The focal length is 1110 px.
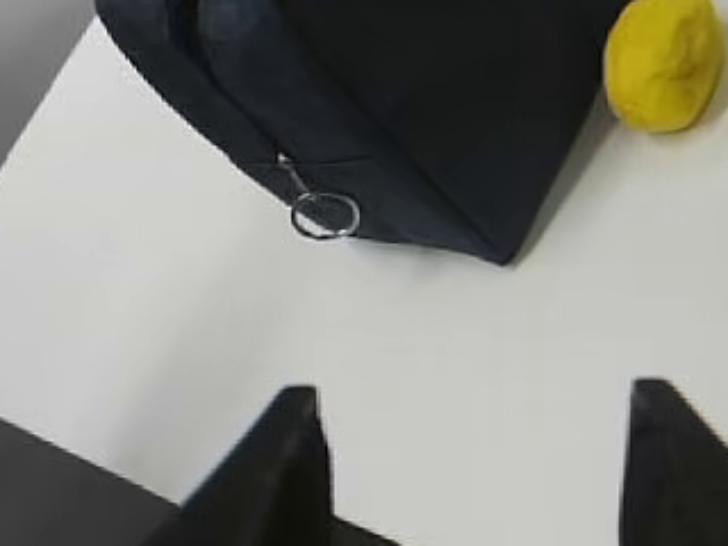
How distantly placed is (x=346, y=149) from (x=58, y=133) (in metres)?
0.471

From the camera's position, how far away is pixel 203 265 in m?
0.658

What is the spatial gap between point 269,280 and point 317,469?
0.504 metres

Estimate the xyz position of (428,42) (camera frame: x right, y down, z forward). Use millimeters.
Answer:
(25, -91, 434)

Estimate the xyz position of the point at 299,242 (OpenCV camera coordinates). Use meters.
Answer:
(-0.035, -0.017, 0.610)

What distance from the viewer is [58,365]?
710 mm

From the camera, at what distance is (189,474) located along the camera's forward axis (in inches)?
22.79

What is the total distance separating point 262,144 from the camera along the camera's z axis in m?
0.472

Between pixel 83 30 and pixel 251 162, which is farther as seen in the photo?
pixel 83 30

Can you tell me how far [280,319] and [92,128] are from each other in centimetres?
31.2

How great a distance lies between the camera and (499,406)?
1.538 ft

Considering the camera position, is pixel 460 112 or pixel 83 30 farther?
pixel 83 30

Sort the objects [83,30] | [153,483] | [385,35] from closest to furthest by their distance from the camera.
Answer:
[385,35] → [153,483] → [83,30]

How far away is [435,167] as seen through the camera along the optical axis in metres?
0.458

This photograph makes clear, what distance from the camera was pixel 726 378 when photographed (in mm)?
404

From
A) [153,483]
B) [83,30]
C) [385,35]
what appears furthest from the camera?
[83,30]

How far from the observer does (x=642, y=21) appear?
45.6cm

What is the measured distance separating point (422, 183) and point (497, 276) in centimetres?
6.8

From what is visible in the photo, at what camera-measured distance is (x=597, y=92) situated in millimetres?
512

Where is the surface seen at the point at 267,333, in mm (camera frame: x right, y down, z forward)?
(-50, 31, 592)

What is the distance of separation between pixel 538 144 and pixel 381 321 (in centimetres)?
11.8

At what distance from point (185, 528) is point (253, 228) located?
1.825 ft
